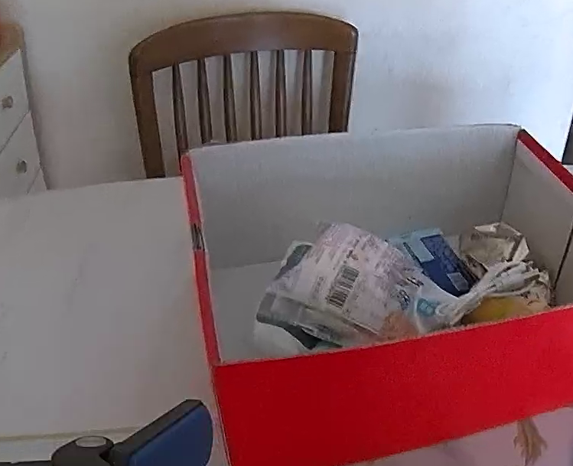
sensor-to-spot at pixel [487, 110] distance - 1297 millimeters
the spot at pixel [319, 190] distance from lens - 449 millimeters
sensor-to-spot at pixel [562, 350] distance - 294 millimeters
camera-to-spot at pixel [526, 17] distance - 1164 millimeters
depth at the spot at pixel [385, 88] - 1238 millimeters
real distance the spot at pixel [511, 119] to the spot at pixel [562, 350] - 1146 millimeters
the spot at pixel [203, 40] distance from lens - 1040 millimeters
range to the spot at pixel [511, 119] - 1314 millimeters
